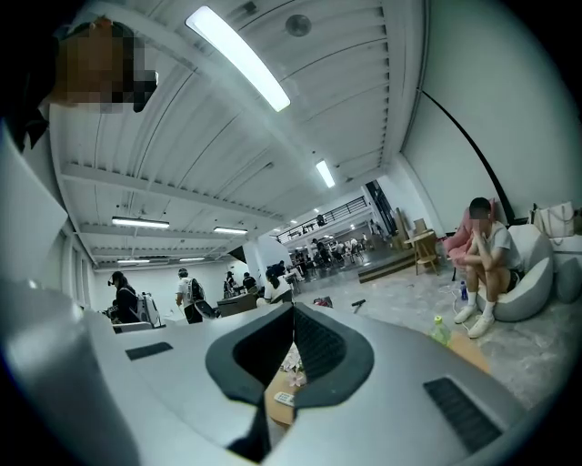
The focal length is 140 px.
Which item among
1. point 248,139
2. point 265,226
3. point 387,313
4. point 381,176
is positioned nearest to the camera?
point 387,313

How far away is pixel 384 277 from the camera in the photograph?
289.5 centimetres

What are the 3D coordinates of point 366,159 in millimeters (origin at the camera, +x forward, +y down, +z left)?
(2996, -1916, -1861)

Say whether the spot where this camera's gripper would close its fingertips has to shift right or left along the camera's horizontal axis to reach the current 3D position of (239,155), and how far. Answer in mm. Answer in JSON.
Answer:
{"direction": "left", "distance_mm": 824}

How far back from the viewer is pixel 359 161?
300.9 cm

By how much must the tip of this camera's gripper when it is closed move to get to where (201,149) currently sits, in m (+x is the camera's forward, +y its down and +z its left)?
(1.417, -1.242, 1.262)

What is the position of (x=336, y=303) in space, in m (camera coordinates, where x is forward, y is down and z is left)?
(2.579, 1.401, -0.905)

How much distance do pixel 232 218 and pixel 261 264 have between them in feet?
6.09

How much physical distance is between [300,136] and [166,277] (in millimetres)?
6799

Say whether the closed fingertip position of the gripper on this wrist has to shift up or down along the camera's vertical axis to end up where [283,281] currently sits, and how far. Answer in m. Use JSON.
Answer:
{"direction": "down", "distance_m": 0.760}

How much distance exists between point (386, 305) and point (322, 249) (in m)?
3.38

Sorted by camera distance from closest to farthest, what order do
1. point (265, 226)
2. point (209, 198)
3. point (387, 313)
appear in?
point (387, 313) → point (209, 198) → point (265, 226)

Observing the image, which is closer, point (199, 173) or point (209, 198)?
point (199, 173)

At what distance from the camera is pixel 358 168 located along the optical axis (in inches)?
131.73

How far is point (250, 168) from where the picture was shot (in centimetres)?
225.8

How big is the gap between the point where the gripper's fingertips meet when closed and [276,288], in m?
2.26

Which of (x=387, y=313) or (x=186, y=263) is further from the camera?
(x=186, y=263)

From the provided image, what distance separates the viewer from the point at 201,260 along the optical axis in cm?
515.3

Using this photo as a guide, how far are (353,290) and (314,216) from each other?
3449mm

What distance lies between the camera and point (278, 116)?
4.879 ft

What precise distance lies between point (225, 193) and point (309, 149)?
1.89m

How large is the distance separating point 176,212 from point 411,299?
4.63 metres

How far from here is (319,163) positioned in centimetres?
221.2

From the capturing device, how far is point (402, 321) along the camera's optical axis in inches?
45.54

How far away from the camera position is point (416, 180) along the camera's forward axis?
7.480 ft

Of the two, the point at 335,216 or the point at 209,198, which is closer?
the point at 209,198

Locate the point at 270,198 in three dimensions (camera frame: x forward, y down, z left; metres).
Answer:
(3.517, -0.952, 0.582)
